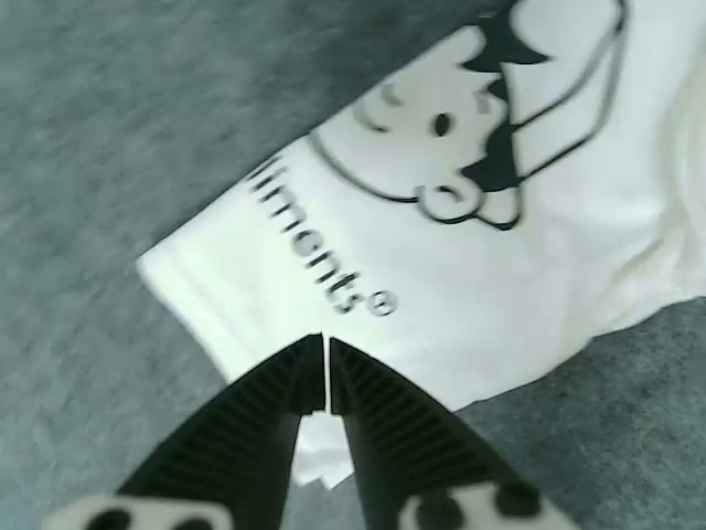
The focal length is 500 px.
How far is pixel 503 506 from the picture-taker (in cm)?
7.4

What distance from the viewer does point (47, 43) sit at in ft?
0.75

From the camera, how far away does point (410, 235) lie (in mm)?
225

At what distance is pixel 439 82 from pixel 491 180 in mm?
46

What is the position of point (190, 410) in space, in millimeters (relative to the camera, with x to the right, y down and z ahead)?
(-83, 75, 260)

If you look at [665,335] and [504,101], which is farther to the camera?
[665,335]

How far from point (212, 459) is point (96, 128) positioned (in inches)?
7.91

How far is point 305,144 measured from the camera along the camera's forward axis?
22.5cm

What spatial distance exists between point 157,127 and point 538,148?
170 mm

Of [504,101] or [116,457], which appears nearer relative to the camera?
[504,101]

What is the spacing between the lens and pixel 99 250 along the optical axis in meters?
0.25

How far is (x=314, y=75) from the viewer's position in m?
0.22

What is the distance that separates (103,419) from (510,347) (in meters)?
0.21

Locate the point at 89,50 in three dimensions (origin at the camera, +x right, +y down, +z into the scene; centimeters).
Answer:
(-11.9, -9.8, 22.8)

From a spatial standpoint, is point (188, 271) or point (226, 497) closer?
point (226, 497)

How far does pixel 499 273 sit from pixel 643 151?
0.244 feet

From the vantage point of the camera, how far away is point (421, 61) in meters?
0.21

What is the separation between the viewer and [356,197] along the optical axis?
0.23m

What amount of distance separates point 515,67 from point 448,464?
0.543ft

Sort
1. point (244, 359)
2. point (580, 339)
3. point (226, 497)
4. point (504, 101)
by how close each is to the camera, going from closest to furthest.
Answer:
1. point (226, 497)
2. point (504, 101)
3. point (580, 339)
4. point (244, 359)

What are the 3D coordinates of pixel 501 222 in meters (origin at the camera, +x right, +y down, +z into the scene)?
(0.065, -0.019, 0.215)

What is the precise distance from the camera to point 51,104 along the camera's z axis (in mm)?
235

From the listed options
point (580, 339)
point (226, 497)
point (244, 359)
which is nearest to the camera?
point (226, 497)
